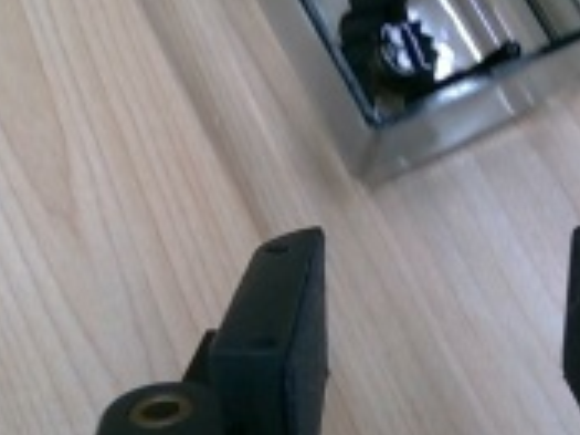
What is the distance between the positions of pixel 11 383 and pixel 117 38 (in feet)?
0.268

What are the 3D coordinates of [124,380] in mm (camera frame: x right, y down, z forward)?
(-35, 35, 159)

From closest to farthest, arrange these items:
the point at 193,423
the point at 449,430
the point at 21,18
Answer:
the point at 193,423 → the point at 449,430 → the point at 21,18

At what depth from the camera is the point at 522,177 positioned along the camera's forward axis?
0.175 meters

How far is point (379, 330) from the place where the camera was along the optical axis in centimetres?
16.4

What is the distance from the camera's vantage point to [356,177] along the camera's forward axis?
0.567ft

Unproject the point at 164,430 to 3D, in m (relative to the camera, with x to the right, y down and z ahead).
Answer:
(-0.011, 0.019, 0.067)

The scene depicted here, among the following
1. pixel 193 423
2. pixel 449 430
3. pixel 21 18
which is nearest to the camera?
pixel 193 423

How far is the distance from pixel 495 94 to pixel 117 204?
0.087 m

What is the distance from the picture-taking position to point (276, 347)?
7.3cm

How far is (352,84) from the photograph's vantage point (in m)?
0.131

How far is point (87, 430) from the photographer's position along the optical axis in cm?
15.7

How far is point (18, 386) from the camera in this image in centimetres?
15.9

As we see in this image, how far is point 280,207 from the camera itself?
0.559 feet

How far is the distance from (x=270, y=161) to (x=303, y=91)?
0.064 feet

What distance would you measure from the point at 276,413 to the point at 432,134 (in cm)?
9.3

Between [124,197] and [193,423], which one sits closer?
[193,423]

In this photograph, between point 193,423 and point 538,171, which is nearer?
point 193,423

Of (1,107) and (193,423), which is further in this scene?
(1,107)

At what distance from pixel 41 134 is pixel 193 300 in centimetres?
5.2

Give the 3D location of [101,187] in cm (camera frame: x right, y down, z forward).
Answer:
(-4.2, -0.7, 17.0)

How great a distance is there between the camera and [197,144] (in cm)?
17.3

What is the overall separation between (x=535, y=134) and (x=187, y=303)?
3.73 inches
